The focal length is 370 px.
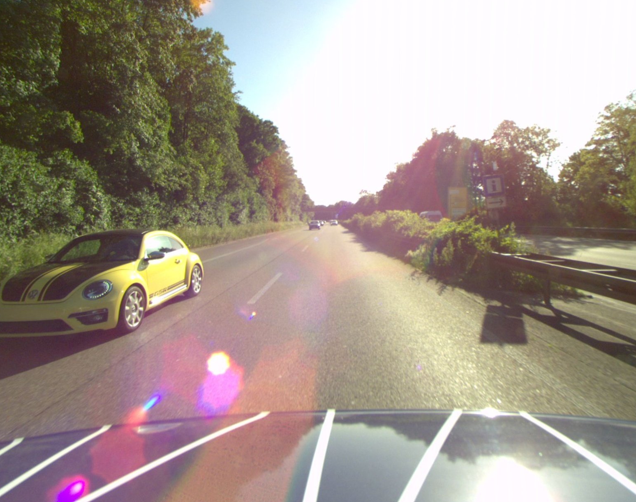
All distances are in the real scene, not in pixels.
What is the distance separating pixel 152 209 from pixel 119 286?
61.6 ft

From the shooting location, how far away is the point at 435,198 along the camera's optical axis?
6965 cm

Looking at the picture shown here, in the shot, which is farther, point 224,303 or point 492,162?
point 492,162

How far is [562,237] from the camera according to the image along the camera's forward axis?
93.9 feet

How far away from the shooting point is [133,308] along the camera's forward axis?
5.60 m

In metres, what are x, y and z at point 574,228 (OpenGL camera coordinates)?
(20.80, 1.88, -29.34)

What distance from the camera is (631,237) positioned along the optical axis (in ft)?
76.6

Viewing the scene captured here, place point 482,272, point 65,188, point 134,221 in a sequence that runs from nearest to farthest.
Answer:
point 482,272 → point 65,188 → point 134,221

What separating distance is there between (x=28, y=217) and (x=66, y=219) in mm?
1666

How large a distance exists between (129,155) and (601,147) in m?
59.5

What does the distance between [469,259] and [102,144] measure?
20432 millimetres

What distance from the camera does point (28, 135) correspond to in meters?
16.1

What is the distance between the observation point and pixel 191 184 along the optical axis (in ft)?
89.6

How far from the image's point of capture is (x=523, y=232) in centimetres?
3547

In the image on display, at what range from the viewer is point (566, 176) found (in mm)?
65518

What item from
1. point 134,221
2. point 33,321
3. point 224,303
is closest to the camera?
point 33,321

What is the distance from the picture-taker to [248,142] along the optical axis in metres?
65.6

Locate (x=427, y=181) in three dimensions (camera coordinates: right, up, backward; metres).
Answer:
(18.86, 11.90, -62.50)

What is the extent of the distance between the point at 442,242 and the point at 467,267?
2388 millimetres

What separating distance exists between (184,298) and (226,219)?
30.9 metres

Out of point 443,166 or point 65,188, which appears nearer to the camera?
point 65,188

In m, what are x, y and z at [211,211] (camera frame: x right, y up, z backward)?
(-9.49, 3.64, -33.82)

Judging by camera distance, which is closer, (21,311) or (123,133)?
(21,311)
